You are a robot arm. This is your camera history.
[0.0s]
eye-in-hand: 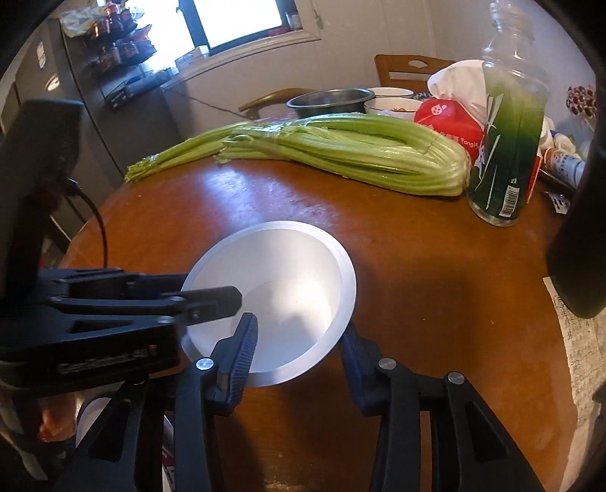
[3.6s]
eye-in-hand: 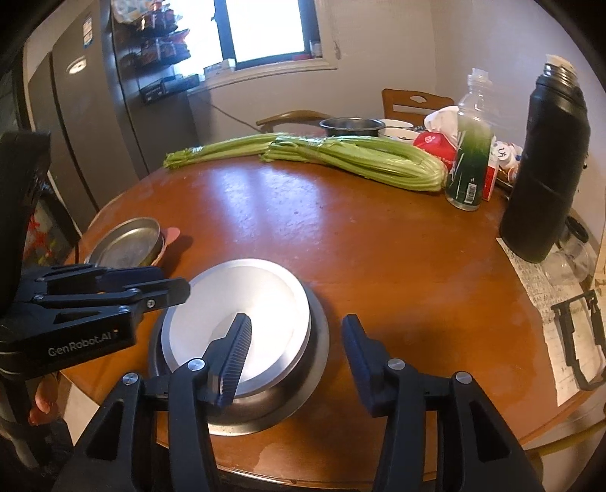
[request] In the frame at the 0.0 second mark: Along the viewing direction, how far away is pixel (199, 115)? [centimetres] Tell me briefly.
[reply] Maybe 111.0 cm.
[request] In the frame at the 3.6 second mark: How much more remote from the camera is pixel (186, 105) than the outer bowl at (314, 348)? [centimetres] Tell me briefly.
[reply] About 96.0 cm further away.
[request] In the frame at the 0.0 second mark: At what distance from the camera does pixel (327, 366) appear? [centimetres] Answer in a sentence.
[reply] That's 14.2 cm.
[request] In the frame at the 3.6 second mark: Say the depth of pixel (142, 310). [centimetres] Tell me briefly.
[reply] Estimated at 11.3 cm.
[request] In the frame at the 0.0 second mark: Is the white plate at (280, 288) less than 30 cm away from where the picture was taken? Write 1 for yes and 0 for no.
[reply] 1
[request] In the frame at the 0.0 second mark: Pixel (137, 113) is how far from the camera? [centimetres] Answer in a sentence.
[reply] It's roughly 79.3 cm from the lens.
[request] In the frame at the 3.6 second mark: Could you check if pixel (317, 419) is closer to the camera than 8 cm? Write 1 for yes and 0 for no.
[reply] 0
